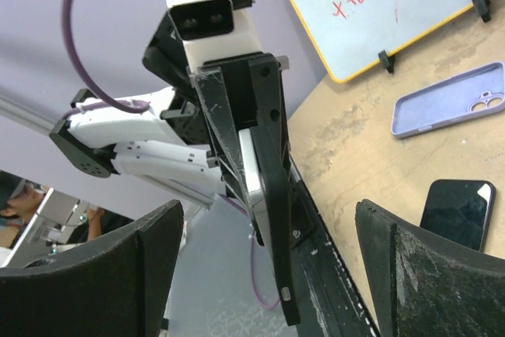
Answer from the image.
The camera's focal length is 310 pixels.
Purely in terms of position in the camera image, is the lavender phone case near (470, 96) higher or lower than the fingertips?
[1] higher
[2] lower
1
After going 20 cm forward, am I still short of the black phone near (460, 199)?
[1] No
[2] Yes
1
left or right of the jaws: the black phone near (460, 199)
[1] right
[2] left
1
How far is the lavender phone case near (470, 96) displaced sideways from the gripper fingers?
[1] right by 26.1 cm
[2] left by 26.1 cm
1
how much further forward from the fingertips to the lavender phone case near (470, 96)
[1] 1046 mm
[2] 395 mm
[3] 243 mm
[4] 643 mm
3
